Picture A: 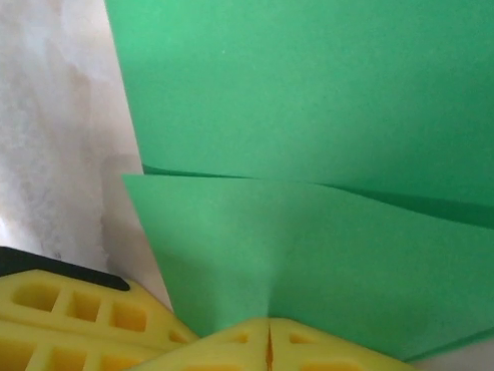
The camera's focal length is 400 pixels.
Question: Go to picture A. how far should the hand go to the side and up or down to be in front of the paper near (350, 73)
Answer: Right 1.3 cm, then up 6.1 cm

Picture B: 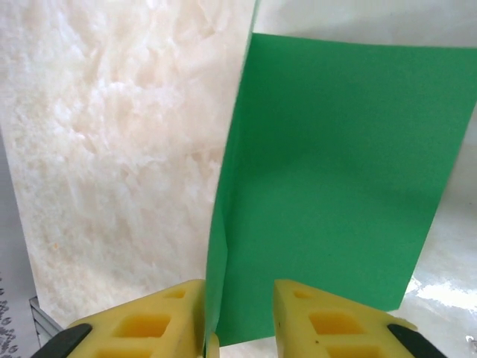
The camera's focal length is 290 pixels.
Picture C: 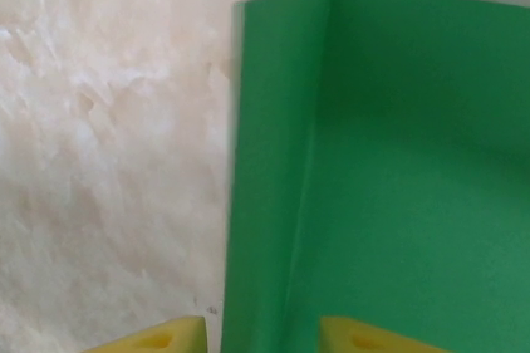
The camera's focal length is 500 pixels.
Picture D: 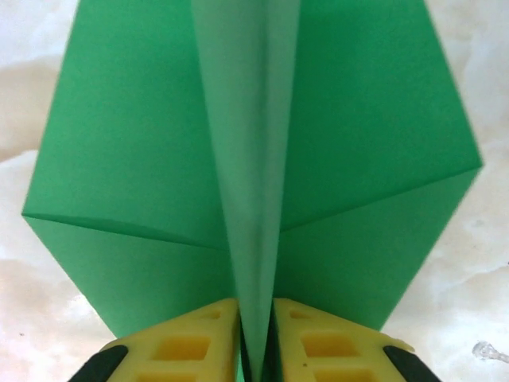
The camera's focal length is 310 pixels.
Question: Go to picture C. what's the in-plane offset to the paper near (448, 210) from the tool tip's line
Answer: Right 4.7 cm, then up 0.6 cm

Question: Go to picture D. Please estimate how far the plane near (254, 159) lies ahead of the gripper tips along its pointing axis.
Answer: Roughly 1.5 cm

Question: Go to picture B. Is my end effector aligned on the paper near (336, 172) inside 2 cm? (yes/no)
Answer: No

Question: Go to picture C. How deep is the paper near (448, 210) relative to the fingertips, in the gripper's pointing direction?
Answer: Roughly 3.6 cm

